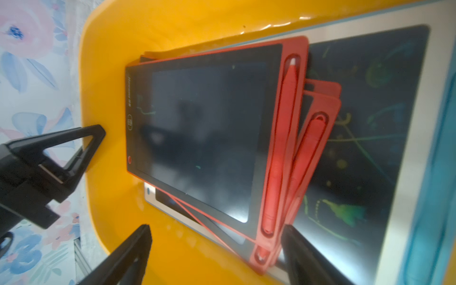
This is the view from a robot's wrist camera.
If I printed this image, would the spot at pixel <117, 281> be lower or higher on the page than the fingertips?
lower
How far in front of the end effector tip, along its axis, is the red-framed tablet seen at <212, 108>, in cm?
8
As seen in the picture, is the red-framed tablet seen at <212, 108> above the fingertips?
yes
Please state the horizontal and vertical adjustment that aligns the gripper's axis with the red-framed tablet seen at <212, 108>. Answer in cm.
left by 1, then up by 5
